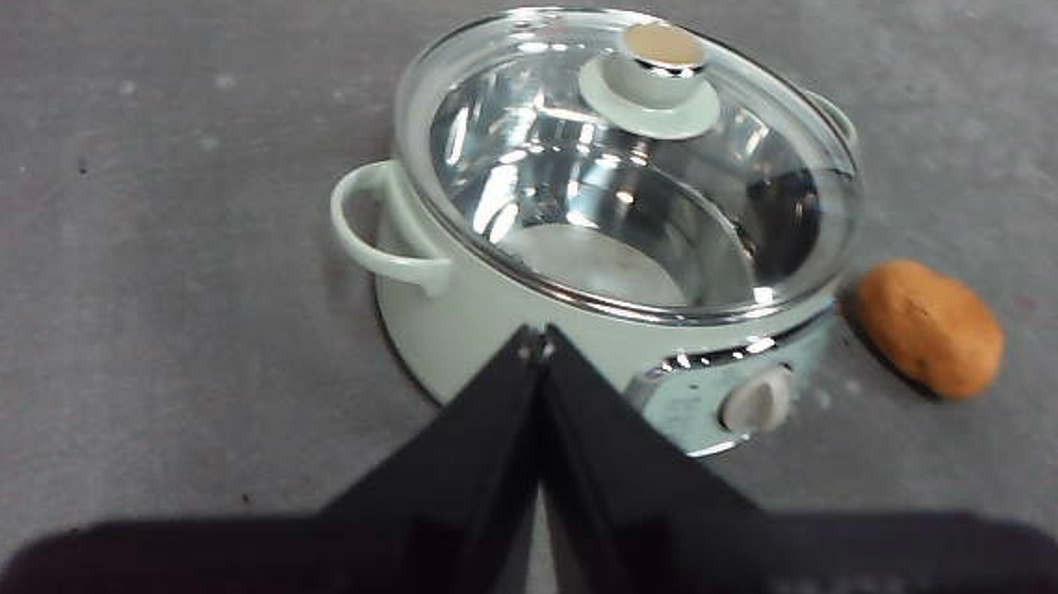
Q: How long is the lid at column 617, row 158 at its longest point, in cm? Digits only.
A: 23.2
Q: Looking at the picture, what's the actual width of the orange-brown oval potato at column 938, row 331, in cm? Digits only.
A: 6.4
